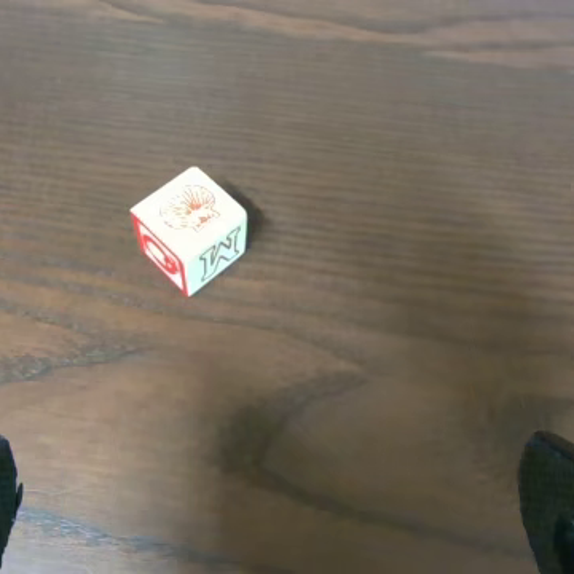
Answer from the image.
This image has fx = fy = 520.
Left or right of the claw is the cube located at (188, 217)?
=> I'm going with left.
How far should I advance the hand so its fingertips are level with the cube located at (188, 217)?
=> Around 0.103 m to go.
